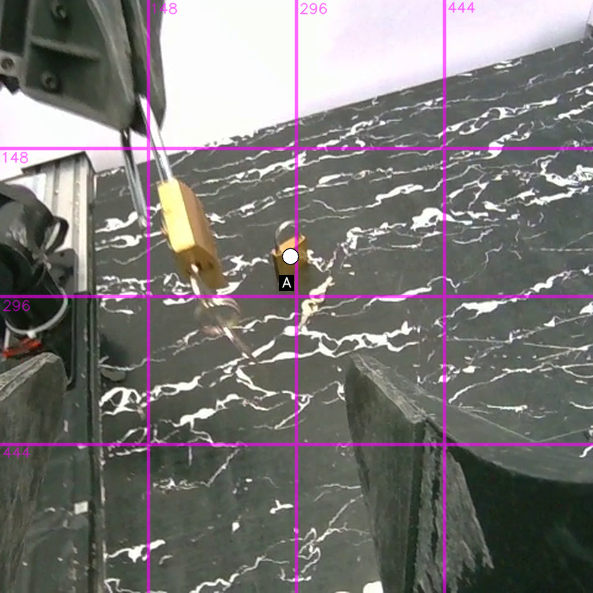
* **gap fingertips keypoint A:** 378 mm
